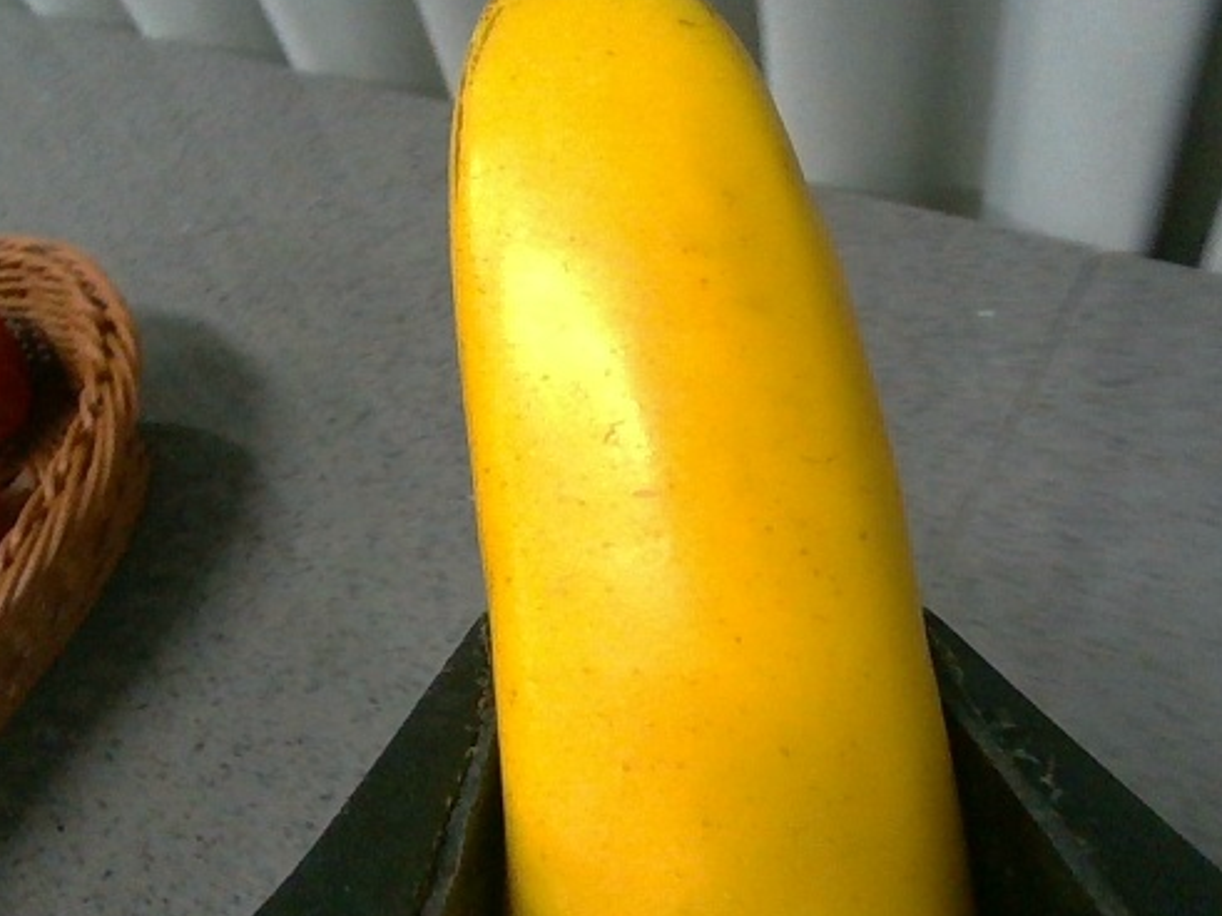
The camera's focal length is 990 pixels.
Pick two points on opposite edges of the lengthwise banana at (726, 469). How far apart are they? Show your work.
Physical size ≈ 3.3 cm
Edges: (476, 491), (890, 456)
Apparent size = √((890 − 476)² + (491 − 456)²) = 415 px
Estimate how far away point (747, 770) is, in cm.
6.5
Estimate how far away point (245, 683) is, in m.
0.326
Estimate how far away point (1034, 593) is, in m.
0.283
